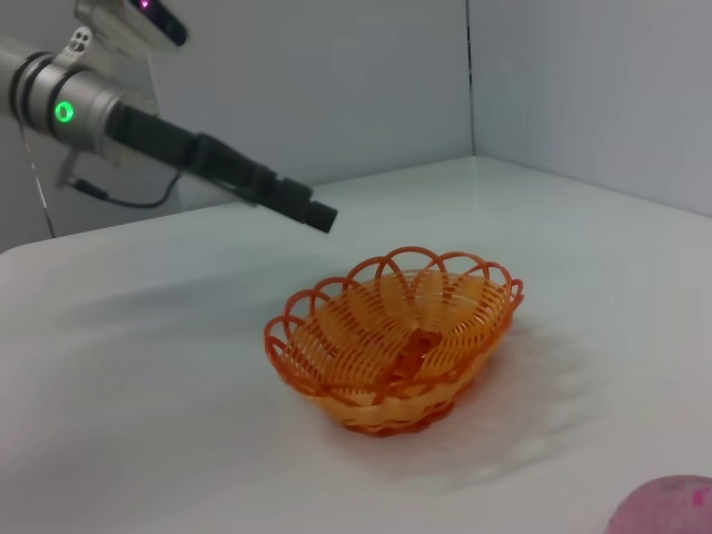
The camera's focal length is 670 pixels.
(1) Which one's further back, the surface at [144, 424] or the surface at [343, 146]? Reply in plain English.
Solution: The surface at [343, 146] is the more distant one.
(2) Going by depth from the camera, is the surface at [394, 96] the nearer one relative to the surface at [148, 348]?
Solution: nope
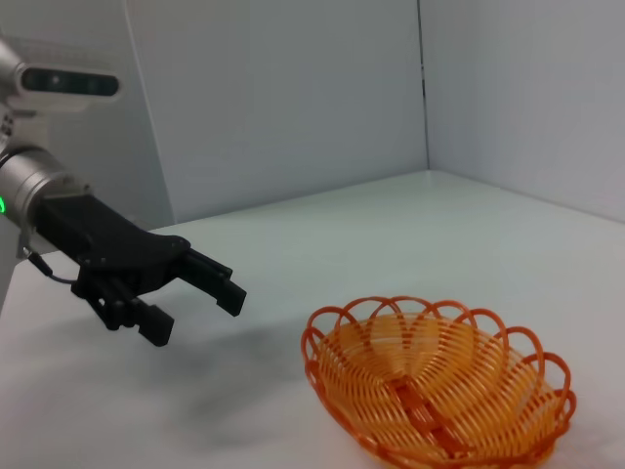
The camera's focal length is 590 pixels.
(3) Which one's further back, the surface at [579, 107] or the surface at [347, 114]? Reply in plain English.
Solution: The surface at [347, 114] is the more distant one.
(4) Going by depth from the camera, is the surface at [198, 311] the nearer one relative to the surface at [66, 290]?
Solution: yep
